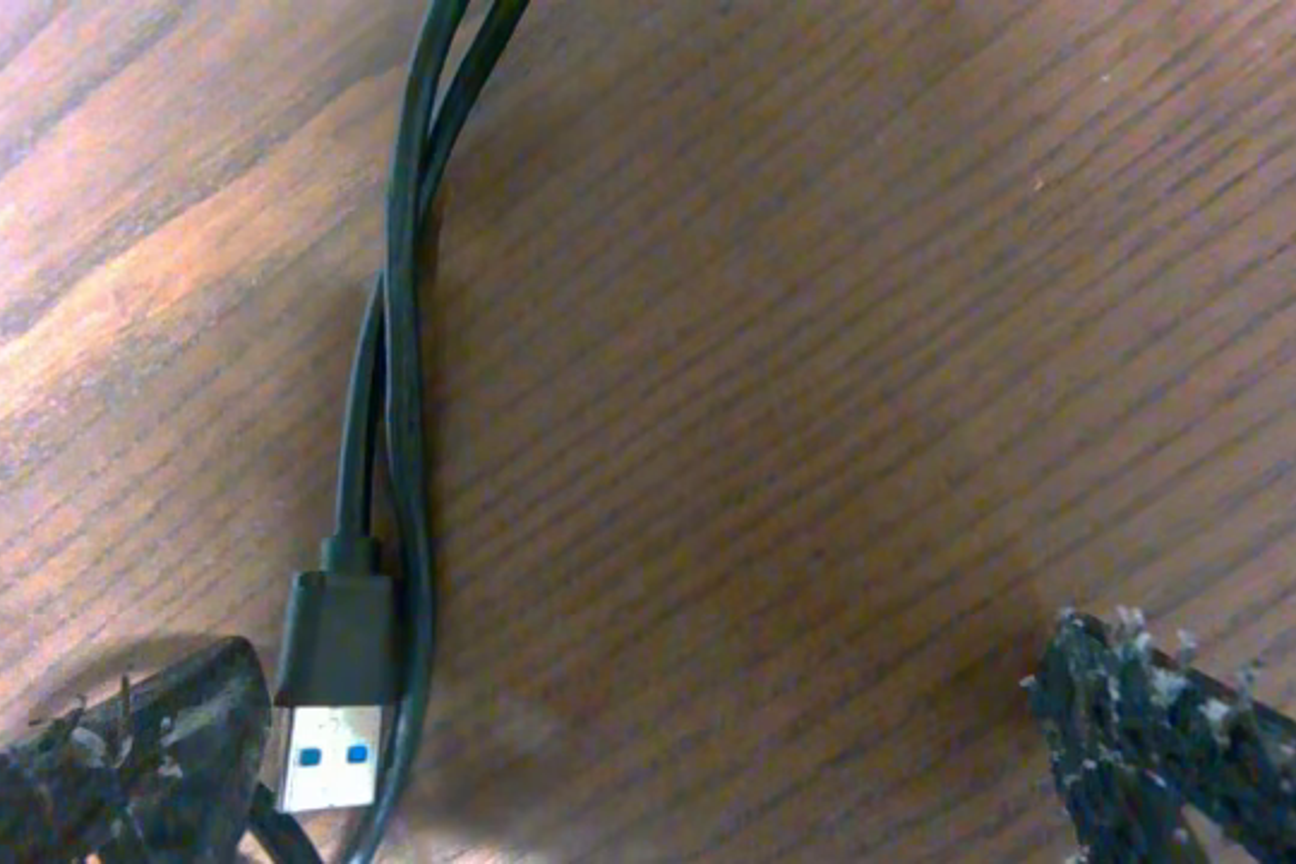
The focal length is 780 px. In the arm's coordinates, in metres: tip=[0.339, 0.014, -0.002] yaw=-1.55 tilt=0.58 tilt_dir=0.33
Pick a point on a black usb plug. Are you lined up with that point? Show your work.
Black usb plug: pixel (337, 673)
Going straight down, the gripper lands at: (649, 696)
Gap right in the image ≈ -0.042 m
Gap up in the image ≈ 0.002 m
Image right, in the arm's axes = (cos(yaw), sin(yaw)) = (cos(-1.55), sin(-1.55)) = (0.021, -1.000)
Image up, in the arm's axes = (-sin(yaw), cos(yaw)) = (1.000, 0.021)
Move = gap right × image right + gap up × image up = -0.042 × (0.021, -1.000) + 0.002 × (1.000, 0.021) = (0.001, 0.042) m
Target = tip + move = (0.339, 0.014) + (0.001, 0.042) = (0.340, 0.056) m
Length of the move = √(0.001² + 0.042²) = 0.042 m
Lined up (within 0.02 m)? 0.042 ≥ 0.02, so no
